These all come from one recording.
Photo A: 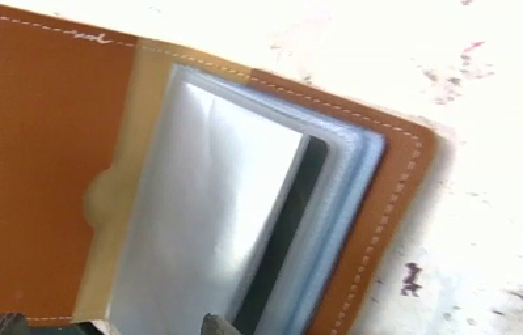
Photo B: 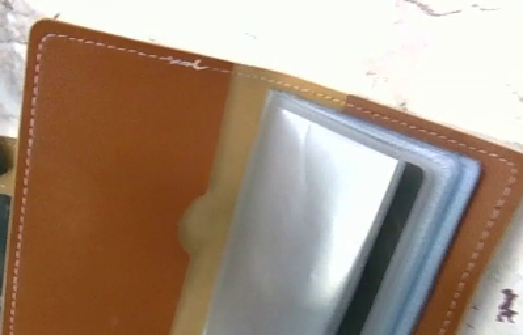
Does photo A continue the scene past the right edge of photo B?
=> Yes
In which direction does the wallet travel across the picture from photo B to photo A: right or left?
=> Left
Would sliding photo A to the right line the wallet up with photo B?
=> Yes
